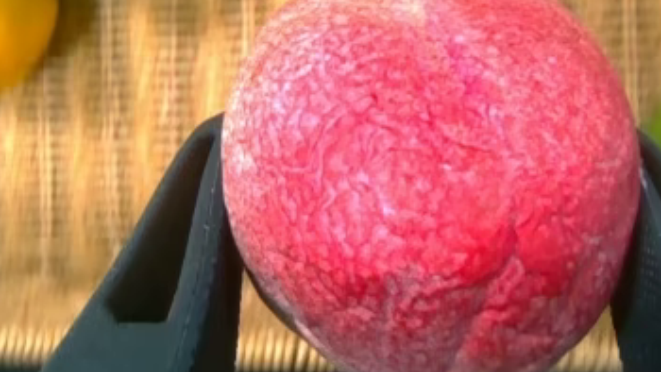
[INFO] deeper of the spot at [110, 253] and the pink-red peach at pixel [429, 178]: The spot at [110, 253]
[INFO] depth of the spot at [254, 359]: 178mm
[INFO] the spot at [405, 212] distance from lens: 84mm
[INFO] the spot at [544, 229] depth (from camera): 86mm
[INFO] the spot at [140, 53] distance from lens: 244mm
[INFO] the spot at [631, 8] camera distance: 211mm
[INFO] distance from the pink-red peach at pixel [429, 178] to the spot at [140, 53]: 189mm
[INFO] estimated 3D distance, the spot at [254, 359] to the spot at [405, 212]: 109mm
